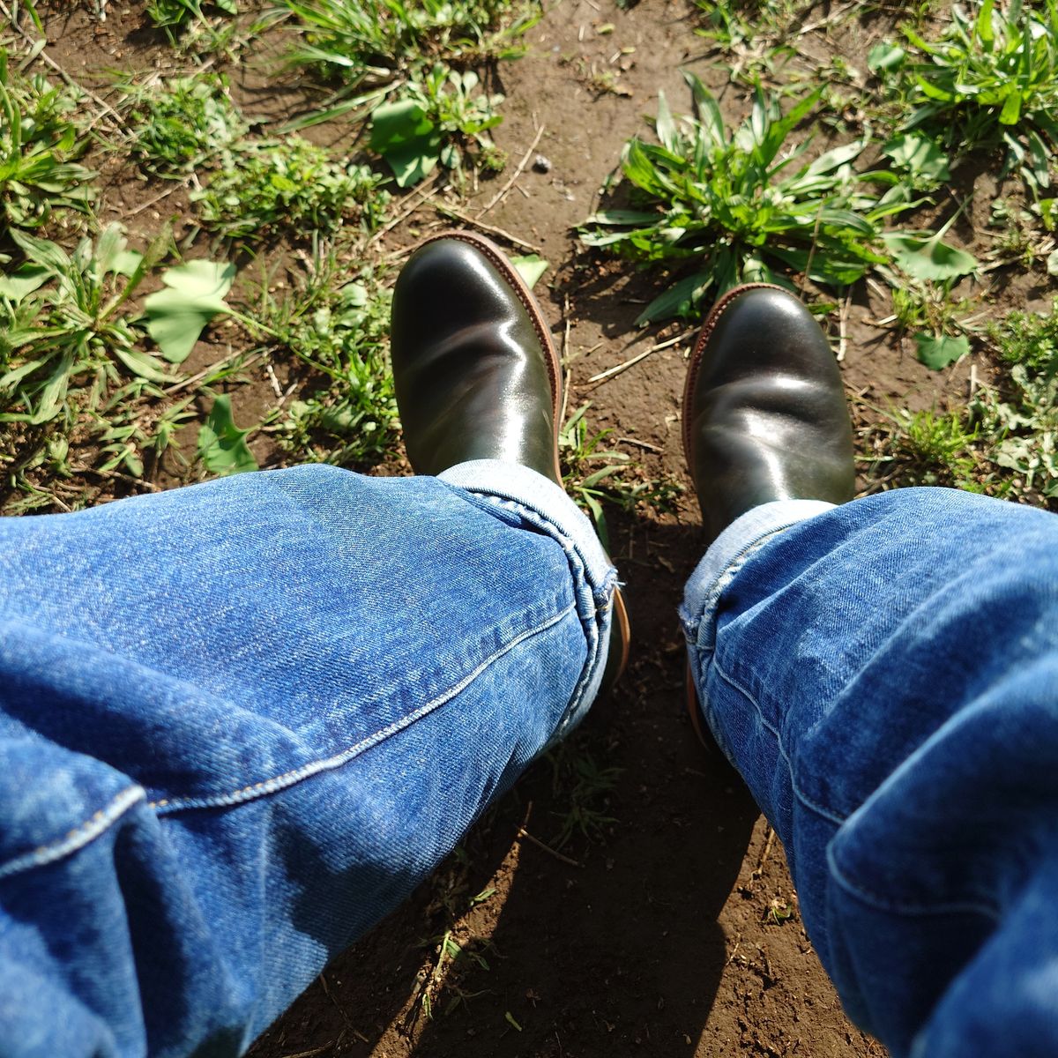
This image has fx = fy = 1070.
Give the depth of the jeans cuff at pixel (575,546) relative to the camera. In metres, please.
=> approximately 0.523 m
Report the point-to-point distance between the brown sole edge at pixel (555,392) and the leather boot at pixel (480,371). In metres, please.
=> approximately 0.047 m
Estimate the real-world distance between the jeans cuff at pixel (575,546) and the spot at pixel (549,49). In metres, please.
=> approximately 0.358 m
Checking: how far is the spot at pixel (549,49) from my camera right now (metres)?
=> approximately 0.690 m
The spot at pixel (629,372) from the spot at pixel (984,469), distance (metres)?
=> approximately 0.216 m
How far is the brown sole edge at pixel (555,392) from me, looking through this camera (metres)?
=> approximately 0.640 m
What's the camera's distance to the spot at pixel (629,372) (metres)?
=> approximately 0.658 m
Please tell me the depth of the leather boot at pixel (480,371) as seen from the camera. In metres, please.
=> approximately 0.630 m
